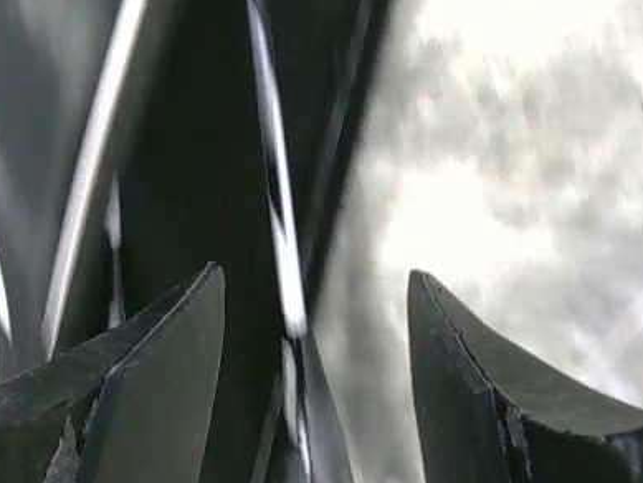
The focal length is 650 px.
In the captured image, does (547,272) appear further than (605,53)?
Yes

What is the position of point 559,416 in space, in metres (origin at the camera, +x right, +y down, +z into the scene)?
(0.026, 0.019, 0.070)

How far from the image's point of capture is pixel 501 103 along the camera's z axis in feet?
0.679

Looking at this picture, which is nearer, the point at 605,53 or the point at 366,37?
the point at 605,53

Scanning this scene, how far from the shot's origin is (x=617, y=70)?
190mm

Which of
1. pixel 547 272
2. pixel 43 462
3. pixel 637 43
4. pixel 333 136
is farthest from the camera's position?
pixel 333 136

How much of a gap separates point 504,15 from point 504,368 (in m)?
0.145

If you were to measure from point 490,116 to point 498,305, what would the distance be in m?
0.065

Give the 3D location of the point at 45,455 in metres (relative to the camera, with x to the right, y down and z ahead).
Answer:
(-0.026, 0.020, 0.062)

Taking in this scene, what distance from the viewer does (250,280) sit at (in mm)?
259

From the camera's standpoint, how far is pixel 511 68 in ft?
0.666

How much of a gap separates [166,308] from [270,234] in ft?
0.438

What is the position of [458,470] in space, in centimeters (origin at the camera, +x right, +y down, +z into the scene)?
(1.8, 3.0, 8.7)

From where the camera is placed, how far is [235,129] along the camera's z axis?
242mm

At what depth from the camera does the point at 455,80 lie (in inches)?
8.33

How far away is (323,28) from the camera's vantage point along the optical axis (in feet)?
0.731

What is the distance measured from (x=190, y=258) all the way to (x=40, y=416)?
19.5 cm

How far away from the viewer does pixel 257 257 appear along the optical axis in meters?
0.256

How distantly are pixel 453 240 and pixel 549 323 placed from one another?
0.042m

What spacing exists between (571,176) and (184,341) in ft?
0.467

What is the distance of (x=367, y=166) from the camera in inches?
9.18

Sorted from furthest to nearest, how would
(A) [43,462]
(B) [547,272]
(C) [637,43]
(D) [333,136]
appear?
(D) [333,136] > (B) [547,272] > (C) [637,43] > (A) [43,462]

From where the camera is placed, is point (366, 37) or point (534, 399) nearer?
point (534, 399)
